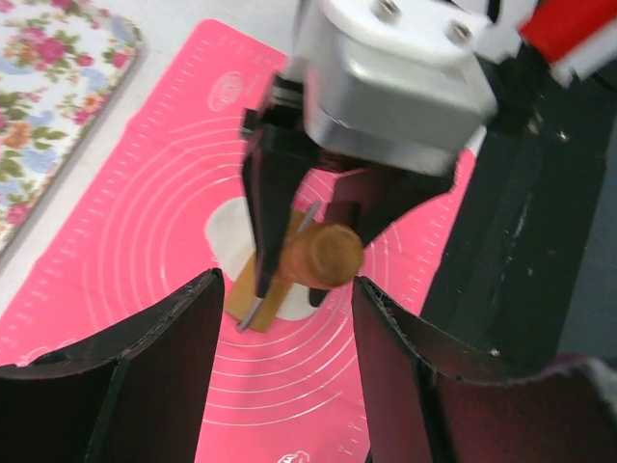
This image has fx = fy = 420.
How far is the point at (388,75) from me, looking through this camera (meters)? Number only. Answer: 0.093
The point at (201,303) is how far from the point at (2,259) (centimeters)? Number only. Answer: 29.0
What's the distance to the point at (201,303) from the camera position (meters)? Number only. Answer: 0.119
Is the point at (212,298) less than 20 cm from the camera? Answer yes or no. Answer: yes
